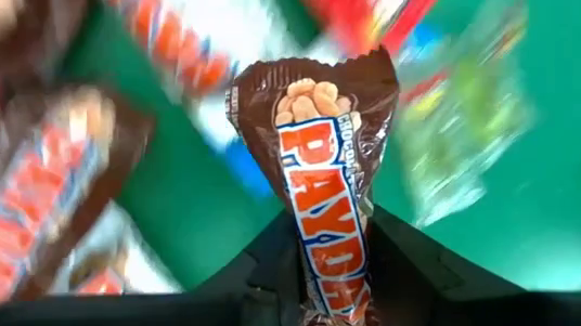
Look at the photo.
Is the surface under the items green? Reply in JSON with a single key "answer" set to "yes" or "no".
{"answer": "yes"}
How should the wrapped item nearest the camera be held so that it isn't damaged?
Grip gently, without crushing it.
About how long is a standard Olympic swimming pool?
About 50 metres
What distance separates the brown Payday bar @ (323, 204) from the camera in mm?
78
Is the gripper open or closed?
The gripper is closed around a wrapped candy bar.
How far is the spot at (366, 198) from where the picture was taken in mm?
83
